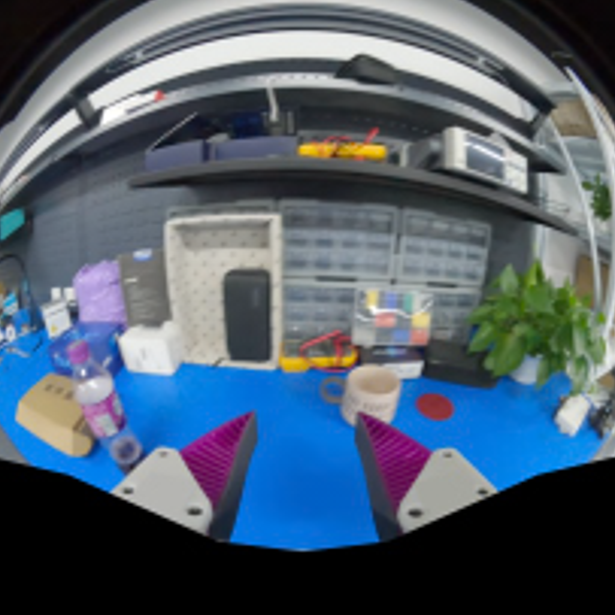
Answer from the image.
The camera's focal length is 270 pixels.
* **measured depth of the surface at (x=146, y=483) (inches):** 2.6
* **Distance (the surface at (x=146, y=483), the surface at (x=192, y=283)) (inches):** 23.8
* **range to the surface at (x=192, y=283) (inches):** 24.1
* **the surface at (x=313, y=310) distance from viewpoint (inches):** 26.0
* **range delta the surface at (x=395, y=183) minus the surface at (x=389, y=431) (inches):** 16.8
